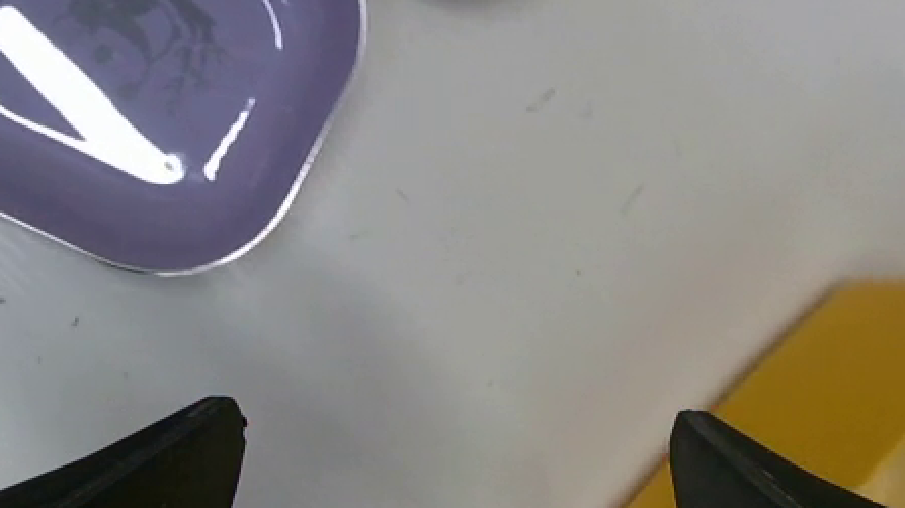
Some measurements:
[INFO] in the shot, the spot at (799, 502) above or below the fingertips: below
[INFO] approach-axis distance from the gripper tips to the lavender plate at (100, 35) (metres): 0.18
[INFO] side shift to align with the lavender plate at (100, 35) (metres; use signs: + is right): -0.13
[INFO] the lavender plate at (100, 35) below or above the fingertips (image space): above
